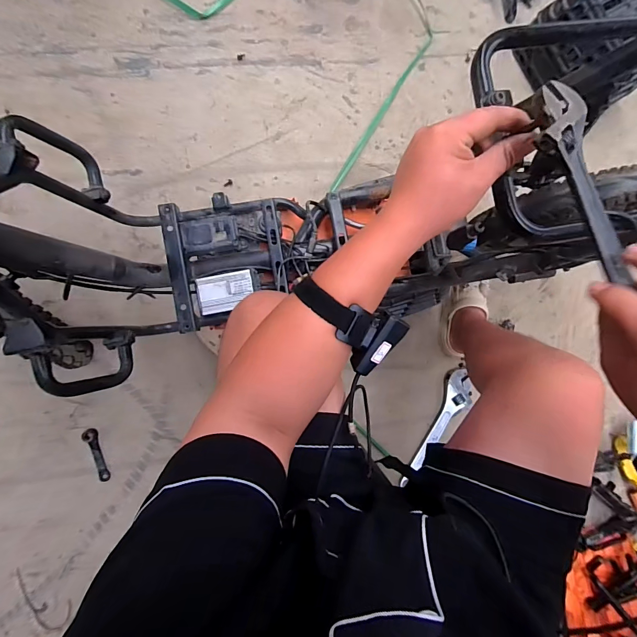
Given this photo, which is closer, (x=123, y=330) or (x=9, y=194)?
(x=123, y=330)

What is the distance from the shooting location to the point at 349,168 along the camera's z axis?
0.966 metres

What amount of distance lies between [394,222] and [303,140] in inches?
31.11

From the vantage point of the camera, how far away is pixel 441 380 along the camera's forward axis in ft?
3.211

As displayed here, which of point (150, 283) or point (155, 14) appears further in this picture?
point (155, 14)

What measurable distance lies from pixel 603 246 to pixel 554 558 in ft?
1.326

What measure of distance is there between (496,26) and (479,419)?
1.227 m

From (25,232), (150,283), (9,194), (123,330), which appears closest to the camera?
(25,232)

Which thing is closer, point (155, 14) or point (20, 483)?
point (20, 483)

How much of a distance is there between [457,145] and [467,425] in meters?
0.422

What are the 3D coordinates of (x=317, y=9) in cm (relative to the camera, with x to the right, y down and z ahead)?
(-0.2, -86.8, 101.3)

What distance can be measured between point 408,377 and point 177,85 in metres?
0.988

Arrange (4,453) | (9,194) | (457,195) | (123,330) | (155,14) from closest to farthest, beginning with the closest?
(457,195) < (123,330) < (4,453) < (9,194) < (155,14)

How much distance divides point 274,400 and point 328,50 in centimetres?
107.6

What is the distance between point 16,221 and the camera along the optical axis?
0.837m

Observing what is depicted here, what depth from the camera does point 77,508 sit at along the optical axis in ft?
2.581

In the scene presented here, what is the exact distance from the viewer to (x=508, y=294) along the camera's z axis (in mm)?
1023

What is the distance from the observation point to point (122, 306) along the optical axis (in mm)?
901

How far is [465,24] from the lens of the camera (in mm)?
1085

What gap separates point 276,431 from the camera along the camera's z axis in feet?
1.071

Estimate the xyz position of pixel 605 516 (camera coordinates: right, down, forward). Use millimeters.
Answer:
(812, 562, 1021)

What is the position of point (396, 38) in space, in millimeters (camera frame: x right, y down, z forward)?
(226, -813, 1048)

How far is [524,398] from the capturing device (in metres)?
0.489
